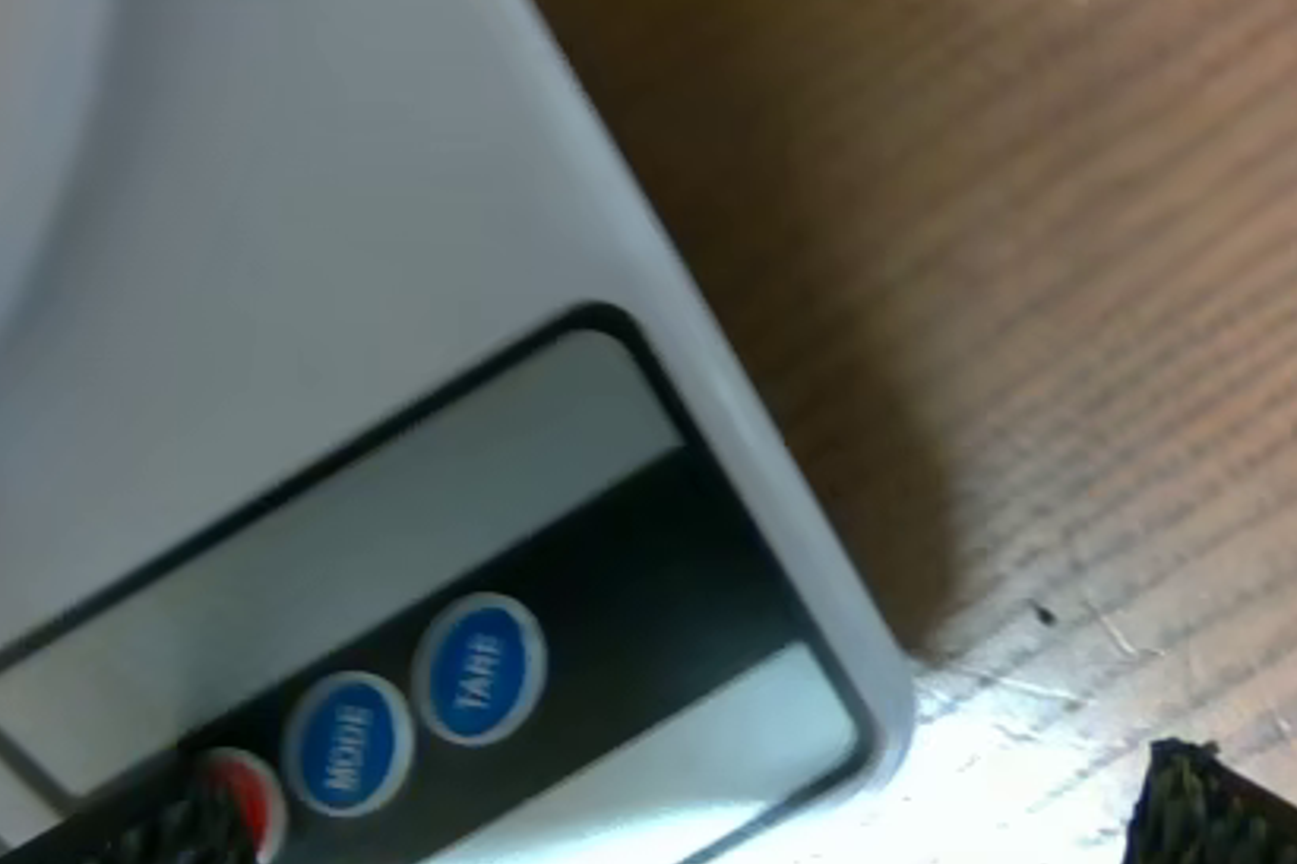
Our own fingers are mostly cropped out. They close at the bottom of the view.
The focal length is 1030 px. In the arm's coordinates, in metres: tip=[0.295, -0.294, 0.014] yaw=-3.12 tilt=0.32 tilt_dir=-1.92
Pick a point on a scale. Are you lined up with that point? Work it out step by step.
Scale: pixel (343, 507)
Going straight down, the gripper lands at: (674, 793)
Gap right in the image ≈ -0.029 m
Gap up in the image ≈ 0.030 m
Image right, in the arm's axes = (cos(yaw), sin(yaw)) = (cos(-3.12), sin(-3.12)) = (-1.000, -0.022)
Image up, in the arm's axes = (-sin(yaw), cos(yaw)) = (0.022, -1.000)
Move = gap right × image right + gap up × image up = -0.029 × (-1.000, -0.022) + 0.030 × (0.022, -1.000) = (0.030, -0.029) m
New position = tip + move = (0.295, -0.294) + (0.030, -0.029) = (0.325, -0.323) m
Distance to move = √(0.030² + (-0.029)²) = 0.042 m
Lined up (within 0.02 m)? 0.042 ≥ 0.02, so no
